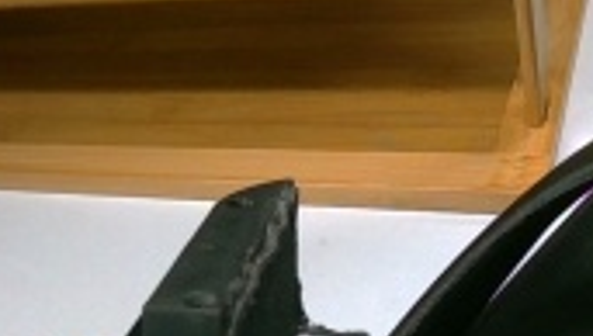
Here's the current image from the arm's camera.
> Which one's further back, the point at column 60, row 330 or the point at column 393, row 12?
point at column 393, row 12
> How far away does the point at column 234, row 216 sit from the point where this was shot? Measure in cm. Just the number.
9.4
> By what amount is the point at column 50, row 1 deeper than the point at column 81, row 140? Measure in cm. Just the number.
14.4
